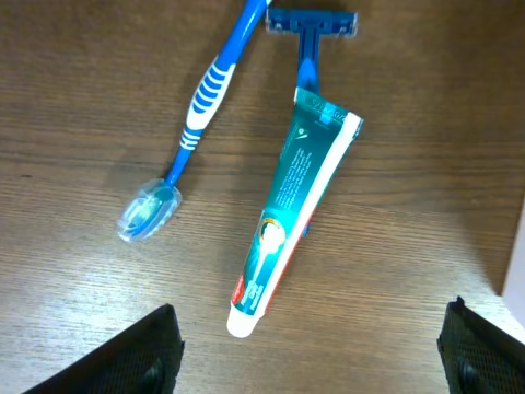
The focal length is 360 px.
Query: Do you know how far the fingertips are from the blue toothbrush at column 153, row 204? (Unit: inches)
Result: 4.8
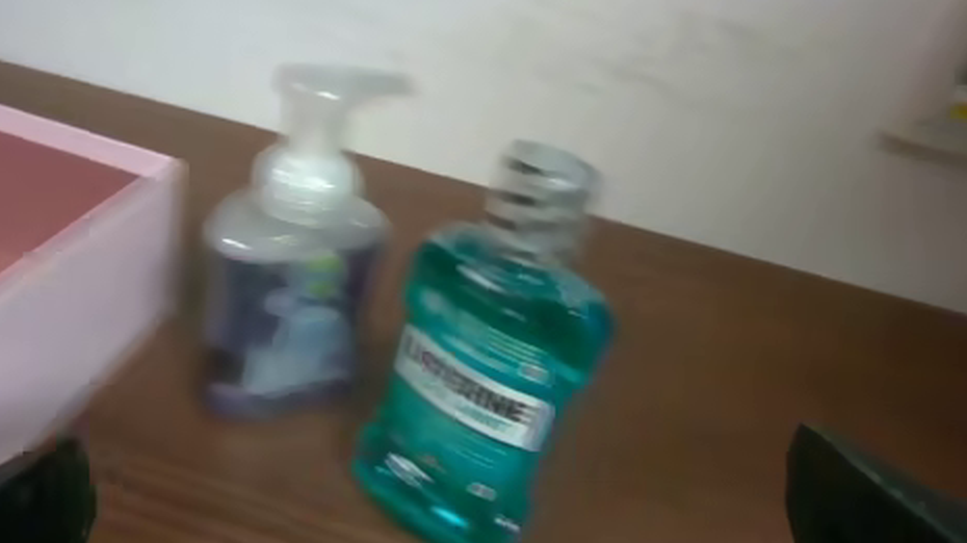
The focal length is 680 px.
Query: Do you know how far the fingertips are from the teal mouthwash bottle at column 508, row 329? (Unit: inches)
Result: 5.5
